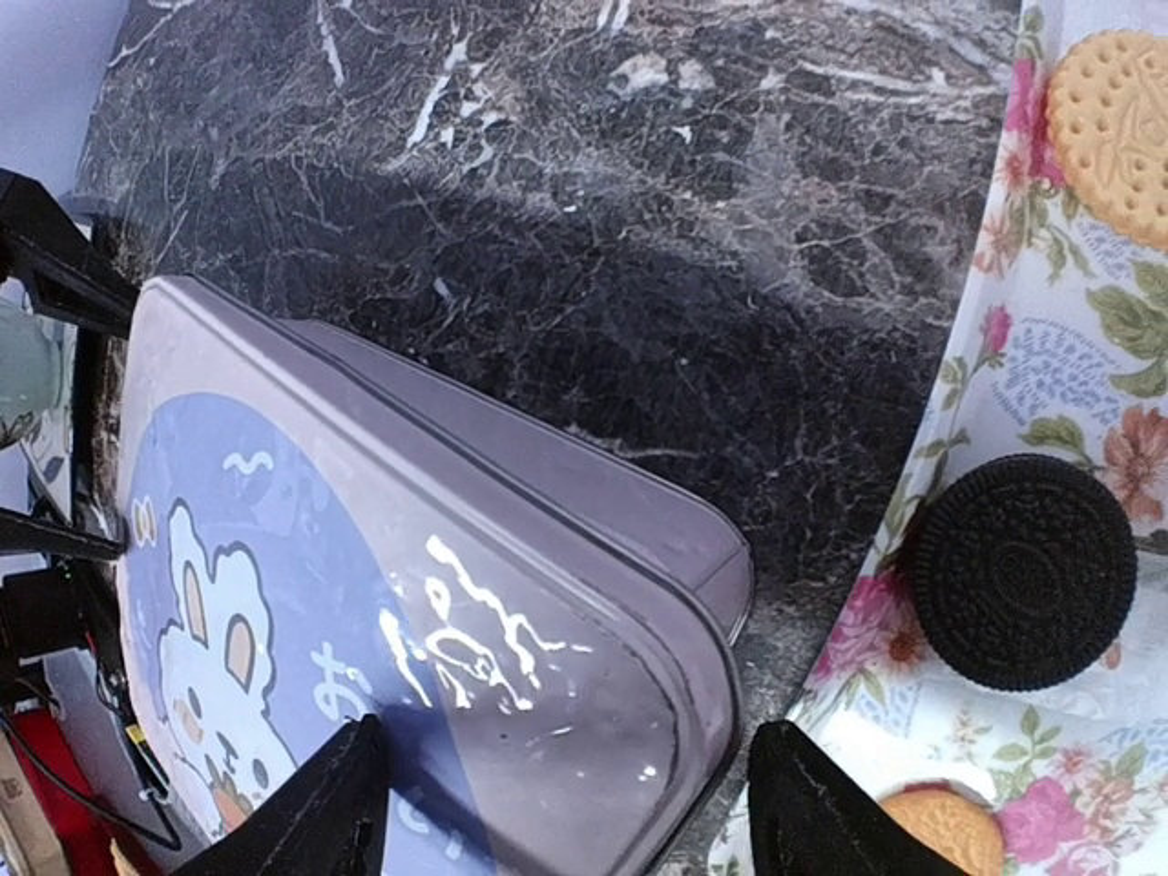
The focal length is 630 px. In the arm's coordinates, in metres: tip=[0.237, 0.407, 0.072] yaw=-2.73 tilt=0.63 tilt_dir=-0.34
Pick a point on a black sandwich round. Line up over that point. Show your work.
Black sandwich round: at (1019, 557)
Where the gripper would land: (569, 756)
Error right in the picture ≈ 0.073 m
Error up in the picture ≈ 0.029 m
Picture right, in the arm's axes = (cos(yaw), sin(yaw)) = (cos(-2.73), sin(-2.73)) = (-0.916, -0.400)
Picture up, in the arm's axes = (-sin(yaw), cos(yaw)) = (0.400, -0.916)
Move = error right × picture right + error up × picture up = 0.073 × (-0.916, -0.400) + 0.029 × (0.400, -0.916) = (-0.055, -0.056) m
New position = tip + move = (0.237, 0.407) + (-0.055, -0.056) = (0.182, 0.351) m
Distance to move = √((-0.055)² + (-0.056)²) = 0.078 m
Lined up before moving (within 0.02 m)? 0.078 ≥ 0.02, so no
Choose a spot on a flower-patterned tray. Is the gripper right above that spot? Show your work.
Flower-patterned tray: at (1055, 356)
Where the gripper would land: (569, 756)
Error right in the picture ≈ 0.084 m
Error up in the picture ≈ 0.067 m
Picture right, in the arm's axes = (cos(yaw), sin(yaw)) = (cos(-2.73), sin(-2.73)) = (-0.916, -0.400)
Picture up, in the arm's axes = (-sin(yaw), cos(yaw)) = (0.400, -0.916)
Move = error right × picture right + error up × picture up = 0.084 × (-0.916, -0.400) + 0.067 × (0.400, -0.916) = (-0.050, -0.095) m
New position = tip + move = (0.237, 0.407) + (-0.050, -0.095) = (0.187, 0.312) m
Distance to move = √((-0.050)² + (-0.095)²) = 0.107 m
Lined up (within 0.02 m)? 0.107 ≥ 0.02, so no
